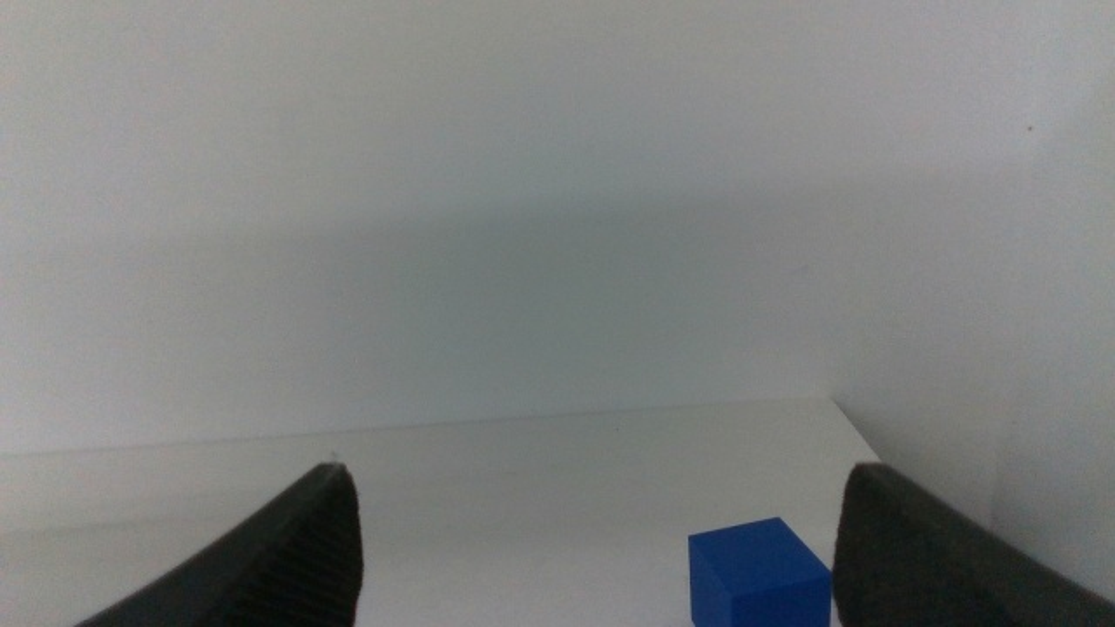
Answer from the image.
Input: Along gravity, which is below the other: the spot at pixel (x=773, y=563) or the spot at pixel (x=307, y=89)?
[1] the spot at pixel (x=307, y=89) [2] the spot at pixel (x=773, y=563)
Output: 2
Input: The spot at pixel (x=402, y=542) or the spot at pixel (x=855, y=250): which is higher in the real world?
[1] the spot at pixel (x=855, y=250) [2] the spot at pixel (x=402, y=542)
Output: 1
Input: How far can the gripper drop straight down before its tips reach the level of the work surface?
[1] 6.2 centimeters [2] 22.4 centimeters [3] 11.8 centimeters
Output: 2
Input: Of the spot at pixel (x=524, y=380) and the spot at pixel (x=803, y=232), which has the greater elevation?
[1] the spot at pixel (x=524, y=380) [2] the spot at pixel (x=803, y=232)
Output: 2
